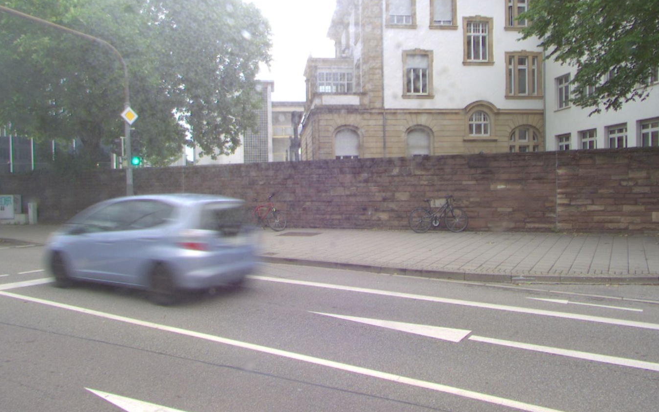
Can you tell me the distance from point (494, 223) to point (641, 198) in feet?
12.3

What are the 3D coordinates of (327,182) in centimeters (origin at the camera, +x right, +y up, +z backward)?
(-6, 78, -1623)

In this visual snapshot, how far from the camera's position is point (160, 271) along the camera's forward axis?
6.53m

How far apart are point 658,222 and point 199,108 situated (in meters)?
21.0

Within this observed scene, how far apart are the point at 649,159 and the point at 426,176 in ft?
19.2

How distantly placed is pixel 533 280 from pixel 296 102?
53294 mm

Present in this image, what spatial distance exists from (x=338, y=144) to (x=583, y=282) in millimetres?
23446

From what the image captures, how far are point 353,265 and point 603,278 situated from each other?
439 cm

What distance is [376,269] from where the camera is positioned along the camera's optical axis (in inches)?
373

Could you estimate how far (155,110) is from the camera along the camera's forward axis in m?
26.3

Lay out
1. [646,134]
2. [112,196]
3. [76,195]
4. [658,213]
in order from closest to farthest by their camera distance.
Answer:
[658,213]
[112,196]
[76,195]
[646,134]

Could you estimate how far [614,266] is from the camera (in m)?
9.08

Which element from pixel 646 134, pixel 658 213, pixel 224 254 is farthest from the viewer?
pixel 646 134

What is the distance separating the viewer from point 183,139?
27247 millimetres

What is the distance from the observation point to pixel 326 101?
3029 cm

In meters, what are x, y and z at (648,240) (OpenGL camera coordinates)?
(7.83, -0.81, -11.97)

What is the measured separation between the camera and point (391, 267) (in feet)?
30.7

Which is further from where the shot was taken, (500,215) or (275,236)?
(500,215)

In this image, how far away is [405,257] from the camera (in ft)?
34.4

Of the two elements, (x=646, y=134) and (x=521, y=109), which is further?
(x=521, y=109)

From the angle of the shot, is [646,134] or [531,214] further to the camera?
[646,134]

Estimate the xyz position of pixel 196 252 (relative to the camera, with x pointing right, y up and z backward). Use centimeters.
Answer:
(-171, -57, -622)

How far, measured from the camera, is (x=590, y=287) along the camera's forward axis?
8.02 m
